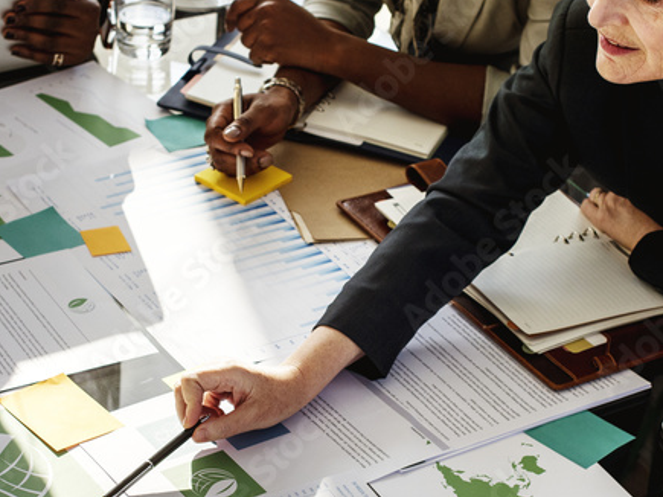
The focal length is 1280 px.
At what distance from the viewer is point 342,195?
203 cm

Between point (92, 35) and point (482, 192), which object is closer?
point (482, 192)

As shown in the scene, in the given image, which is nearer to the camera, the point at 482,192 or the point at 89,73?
the point at 482,192

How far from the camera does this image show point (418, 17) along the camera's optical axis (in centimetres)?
247

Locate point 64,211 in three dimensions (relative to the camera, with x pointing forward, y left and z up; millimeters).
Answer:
(1909, 396, 55)

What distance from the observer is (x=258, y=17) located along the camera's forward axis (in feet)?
7.34

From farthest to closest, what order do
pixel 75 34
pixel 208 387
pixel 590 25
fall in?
pixel 75 34 → pixel 590 25 → pixel 208 387

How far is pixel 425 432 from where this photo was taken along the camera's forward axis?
1549 millimetres

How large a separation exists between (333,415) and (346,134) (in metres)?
0.69

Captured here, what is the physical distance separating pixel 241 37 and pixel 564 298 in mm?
835

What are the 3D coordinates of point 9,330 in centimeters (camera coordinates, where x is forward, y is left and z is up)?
(165, 42, -11)

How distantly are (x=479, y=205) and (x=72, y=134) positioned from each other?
2.29 ft

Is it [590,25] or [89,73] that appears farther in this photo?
[89,73]

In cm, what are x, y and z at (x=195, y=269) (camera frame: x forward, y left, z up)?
(181, 19, -3)

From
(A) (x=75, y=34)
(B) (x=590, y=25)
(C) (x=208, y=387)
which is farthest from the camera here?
(A) (x=75, y=34)

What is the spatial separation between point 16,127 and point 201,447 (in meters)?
0.82

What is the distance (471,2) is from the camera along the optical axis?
2366 millimetres

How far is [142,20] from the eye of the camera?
235 centimetres

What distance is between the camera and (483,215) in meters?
1.84

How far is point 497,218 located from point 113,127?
0.68m

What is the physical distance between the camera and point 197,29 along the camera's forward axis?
96.3 inches

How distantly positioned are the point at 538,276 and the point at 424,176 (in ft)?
1.05

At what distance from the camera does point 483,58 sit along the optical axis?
2.43 meters
